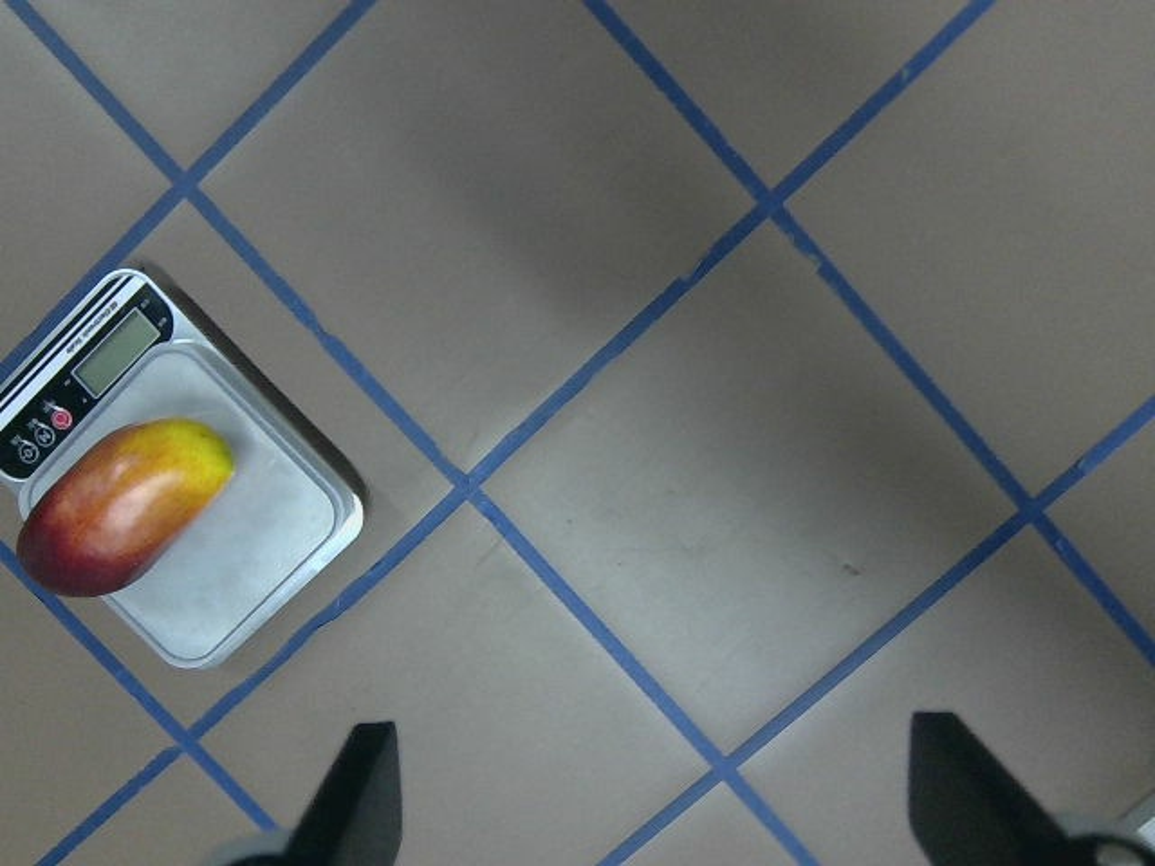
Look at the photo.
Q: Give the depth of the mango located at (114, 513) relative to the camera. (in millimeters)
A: Somewhere near 418 millimeters.
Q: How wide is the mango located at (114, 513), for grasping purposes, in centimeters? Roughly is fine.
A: 6 centimeters, roughly.
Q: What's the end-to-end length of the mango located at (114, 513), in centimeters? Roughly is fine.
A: Maybe 11 centimeters.
